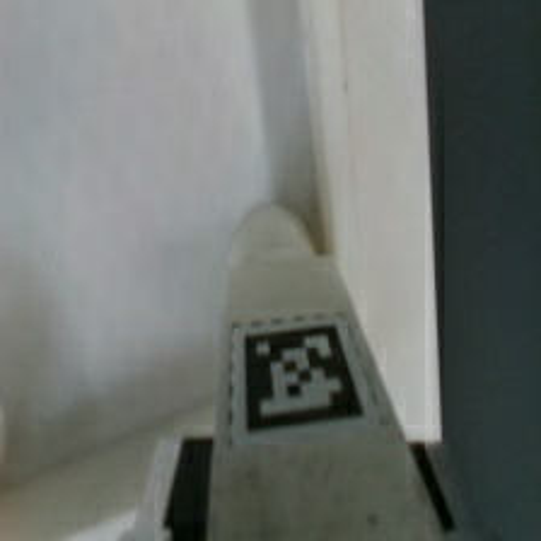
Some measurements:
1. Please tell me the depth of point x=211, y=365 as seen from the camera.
Point x=211, y=365 sits about 5.5 inches away.
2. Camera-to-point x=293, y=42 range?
It's about 4.8 inches away.
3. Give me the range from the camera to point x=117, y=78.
I'd estimate 4.7 inches.
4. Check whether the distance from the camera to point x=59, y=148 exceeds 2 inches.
Yes.
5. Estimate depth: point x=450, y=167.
Roughly 5.3 inches.
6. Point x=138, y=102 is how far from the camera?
Maybe 4.8 inches.
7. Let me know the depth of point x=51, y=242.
Estimated at 5.0 inches.
